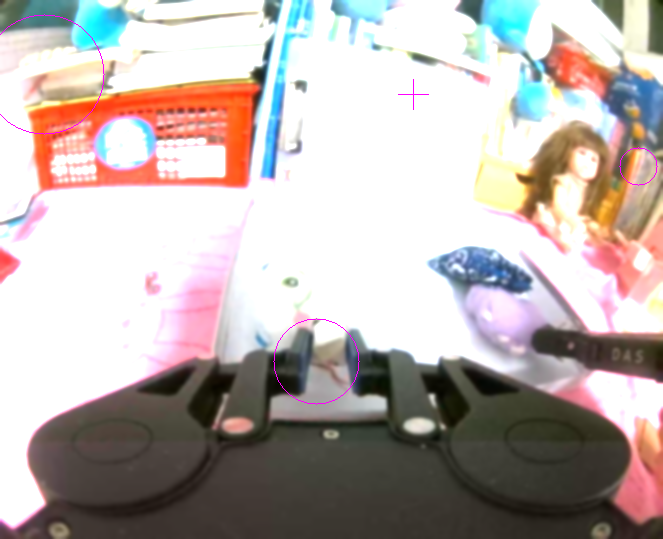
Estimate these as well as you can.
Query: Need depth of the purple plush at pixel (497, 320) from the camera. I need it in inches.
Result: 8.2 inches
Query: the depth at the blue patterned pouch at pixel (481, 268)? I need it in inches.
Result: 10.1 inches
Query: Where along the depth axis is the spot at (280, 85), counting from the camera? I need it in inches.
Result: 14.0 inches
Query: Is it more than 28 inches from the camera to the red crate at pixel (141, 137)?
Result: No
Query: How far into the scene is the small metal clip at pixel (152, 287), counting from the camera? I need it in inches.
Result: 8.5 inches
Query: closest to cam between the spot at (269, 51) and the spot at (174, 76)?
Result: The spot at (174, 76)
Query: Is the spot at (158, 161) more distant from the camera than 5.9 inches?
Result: Yes
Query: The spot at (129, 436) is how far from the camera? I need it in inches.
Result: 1.9 inches
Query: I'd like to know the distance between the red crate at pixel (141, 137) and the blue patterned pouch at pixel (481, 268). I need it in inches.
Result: 17.6 inches
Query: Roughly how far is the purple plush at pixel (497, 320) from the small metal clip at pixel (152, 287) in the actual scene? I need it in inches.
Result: 10.7 inches
